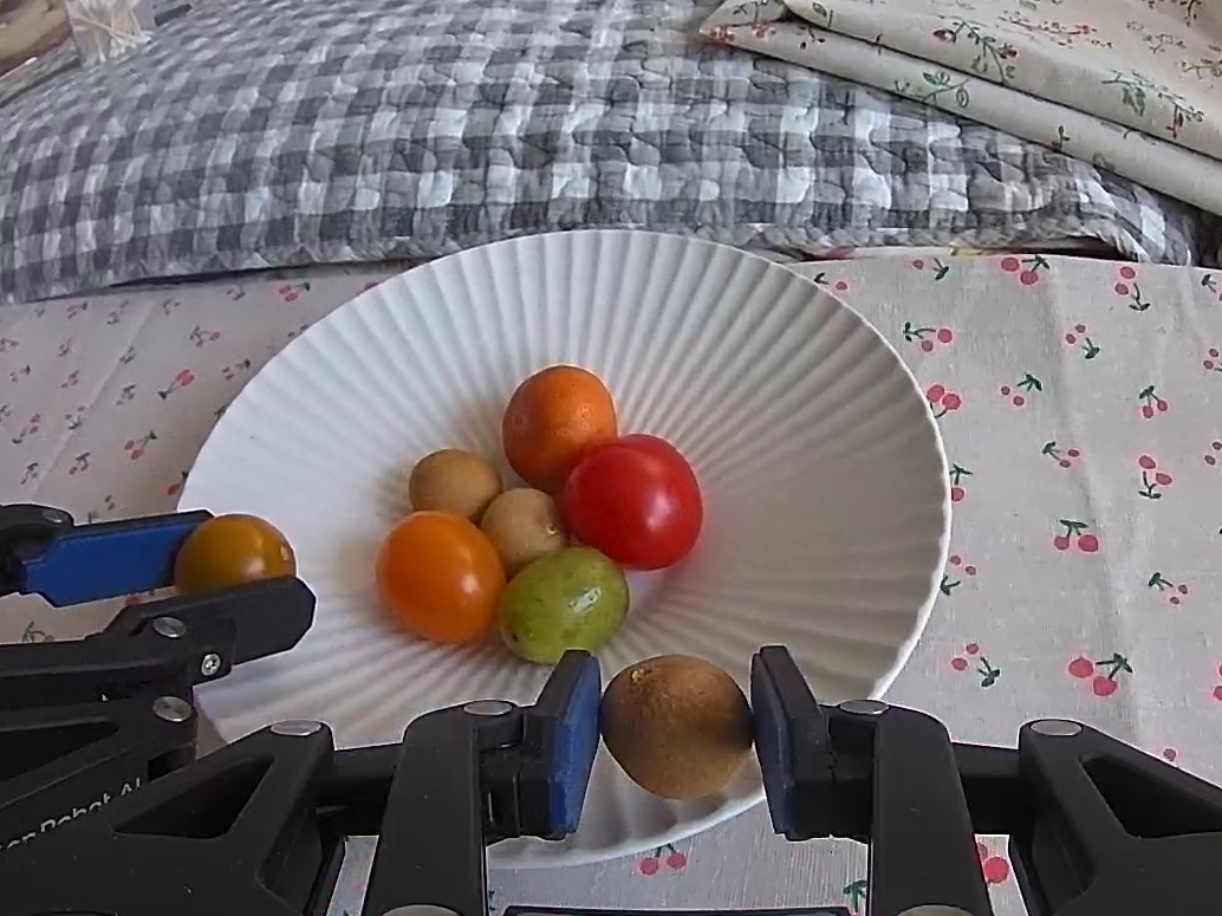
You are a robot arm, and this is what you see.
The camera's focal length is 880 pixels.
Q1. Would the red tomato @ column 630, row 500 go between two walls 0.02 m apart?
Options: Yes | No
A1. No

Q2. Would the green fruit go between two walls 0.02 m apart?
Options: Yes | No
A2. No

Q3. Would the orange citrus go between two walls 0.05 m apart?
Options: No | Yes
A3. Yes

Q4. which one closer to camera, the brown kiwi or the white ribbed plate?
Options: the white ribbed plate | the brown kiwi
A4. the brown kiwi

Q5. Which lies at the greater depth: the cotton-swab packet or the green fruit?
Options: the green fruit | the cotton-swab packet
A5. the cotton-swab packet

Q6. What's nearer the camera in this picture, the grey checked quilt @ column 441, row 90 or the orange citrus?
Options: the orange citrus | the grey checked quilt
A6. the orange citrus

